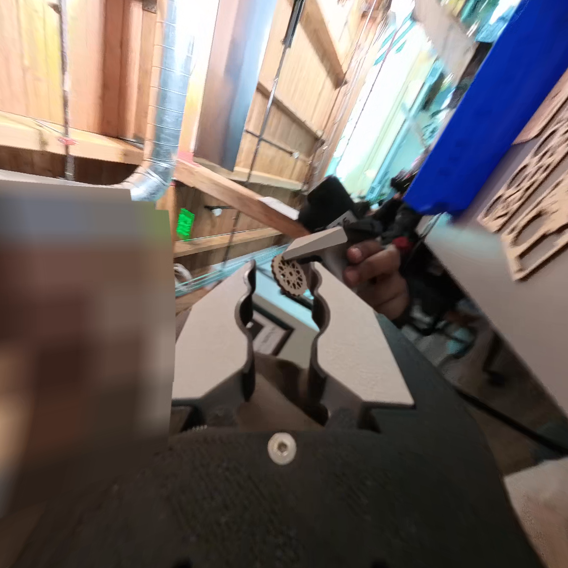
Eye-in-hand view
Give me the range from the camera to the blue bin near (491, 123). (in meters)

It's 0.38 m away.

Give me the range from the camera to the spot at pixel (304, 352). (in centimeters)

About 266 cm from the camera.

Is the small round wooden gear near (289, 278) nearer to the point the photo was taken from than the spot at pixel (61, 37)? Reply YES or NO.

YES

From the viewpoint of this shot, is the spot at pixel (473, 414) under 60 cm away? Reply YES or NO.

NO

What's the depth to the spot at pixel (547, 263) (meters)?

Somewhere near 0.17 m.

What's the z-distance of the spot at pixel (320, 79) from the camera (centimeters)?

I'd estimate 489 cm.

